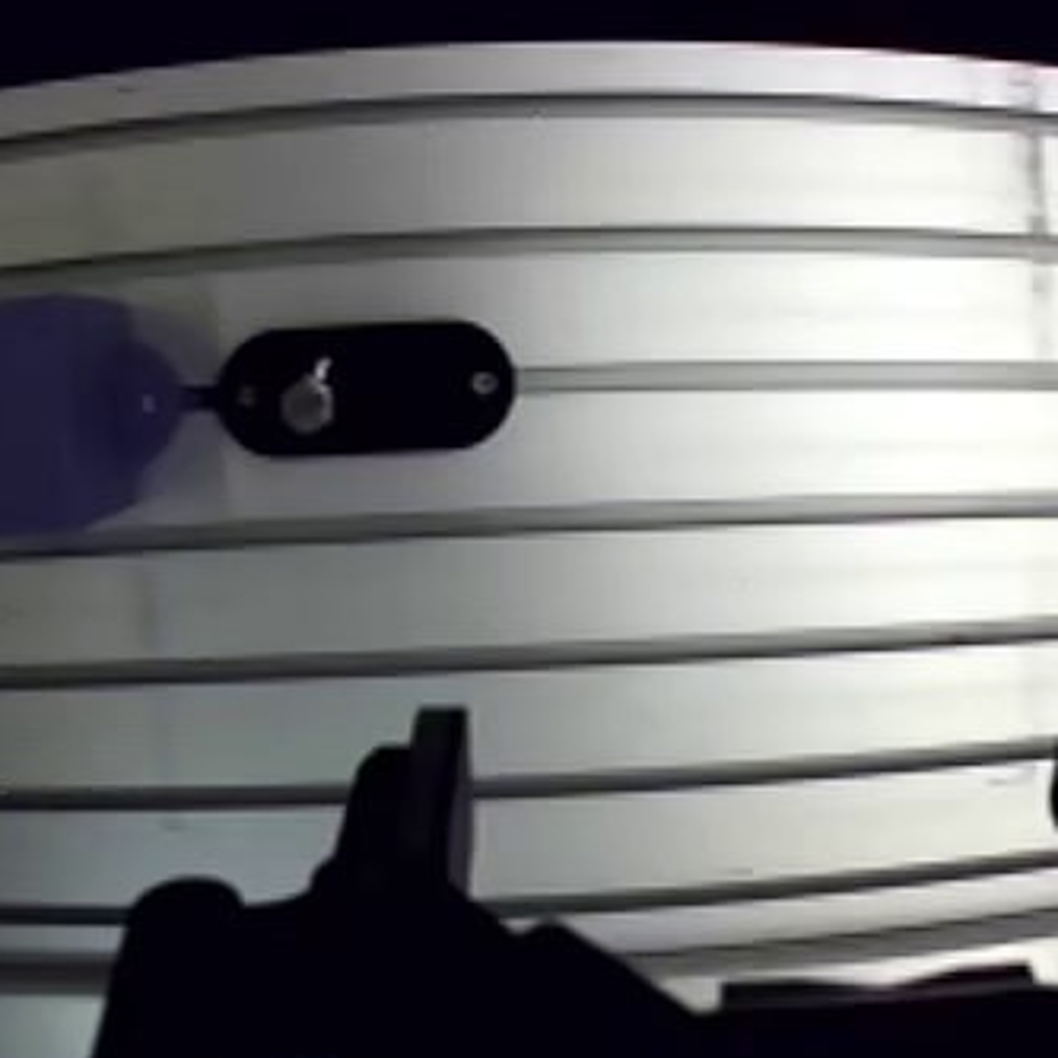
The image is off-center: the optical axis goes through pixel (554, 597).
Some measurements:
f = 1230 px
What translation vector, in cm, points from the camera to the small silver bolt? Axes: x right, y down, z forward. -7.9, -6.5, 37.4
